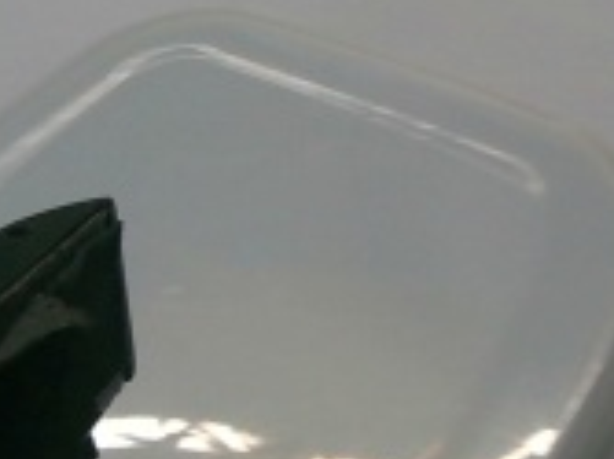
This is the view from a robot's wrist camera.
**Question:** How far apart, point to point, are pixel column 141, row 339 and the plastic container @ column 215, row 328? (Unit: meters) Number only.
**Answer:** 0.02

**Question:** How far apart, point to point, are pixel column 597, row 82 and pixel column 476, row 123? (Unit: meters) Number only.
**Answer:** 0.04

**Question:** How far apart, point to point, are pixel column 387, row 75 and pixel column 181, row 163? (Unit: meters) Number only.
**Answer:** 0.07

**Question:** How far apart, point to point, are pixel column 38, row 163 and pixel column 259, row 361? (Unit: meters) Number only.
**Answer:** 0.11

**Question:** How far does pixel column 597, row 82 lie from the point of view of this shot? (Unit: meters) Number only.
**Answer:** 0.22

